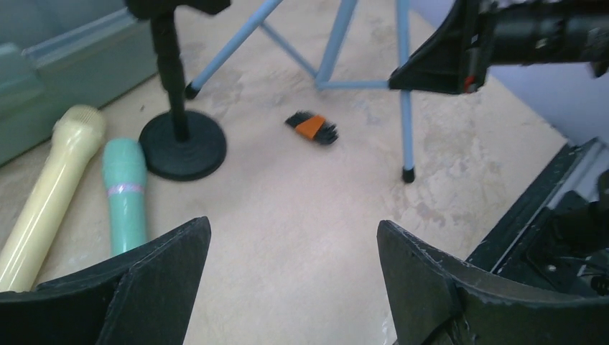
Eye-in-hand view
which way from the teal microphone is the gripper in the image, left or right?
Right
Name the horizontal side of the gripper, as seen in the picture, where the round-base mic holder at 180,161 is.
Left
